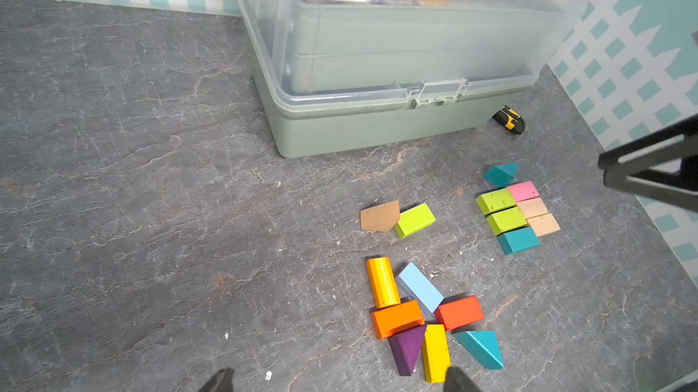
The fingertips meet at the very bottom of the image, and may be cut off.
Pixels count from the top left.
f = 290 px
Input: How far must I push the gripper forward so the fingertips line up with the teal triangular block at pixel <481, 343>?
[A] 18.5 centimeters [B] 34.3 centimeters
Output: [A] 18.5 centimeters
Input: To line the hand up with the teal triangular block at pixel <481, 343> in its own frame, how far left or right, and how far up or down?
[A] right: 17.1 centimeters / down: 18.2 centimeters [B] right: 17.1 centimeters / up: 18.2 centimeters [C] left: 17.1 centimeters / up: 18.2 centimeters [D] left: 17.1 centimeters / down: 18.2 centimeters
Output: [A] right: 17.1 centimeters / down: 18.2 centimeters
